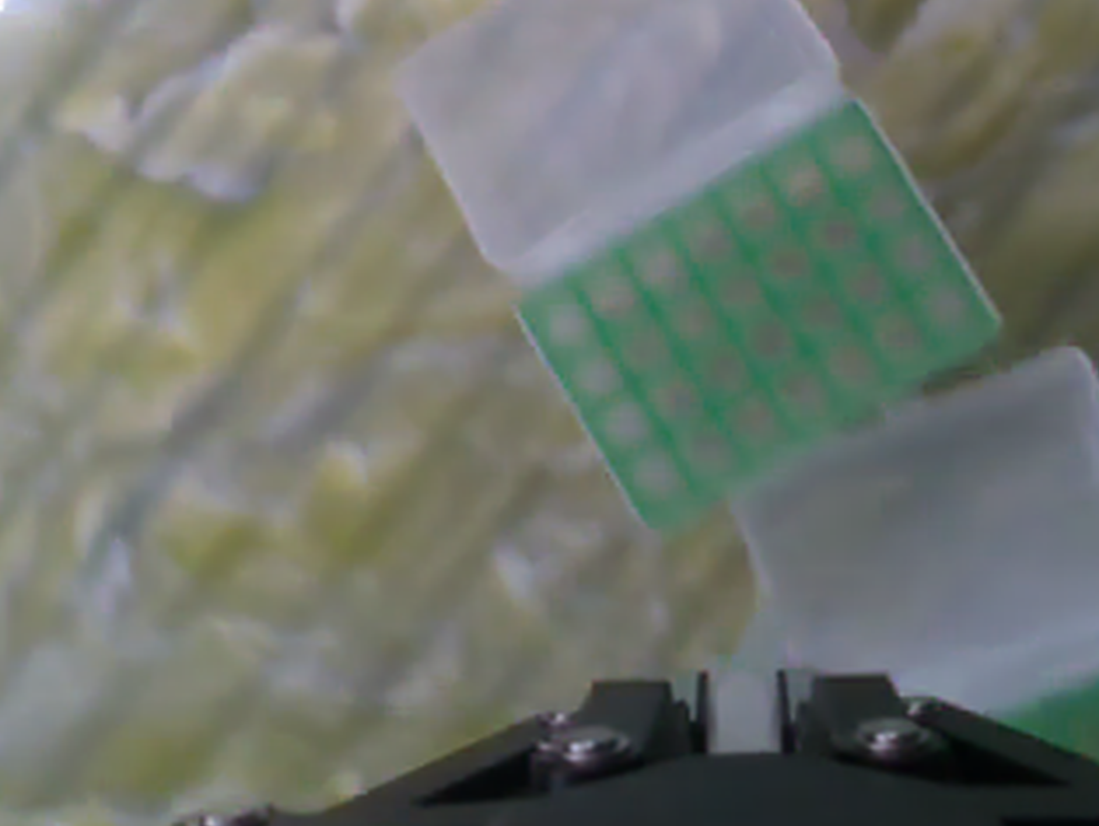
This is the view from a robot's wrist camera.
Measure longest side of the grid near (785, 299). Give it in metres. It comes to about 0.122 metres.
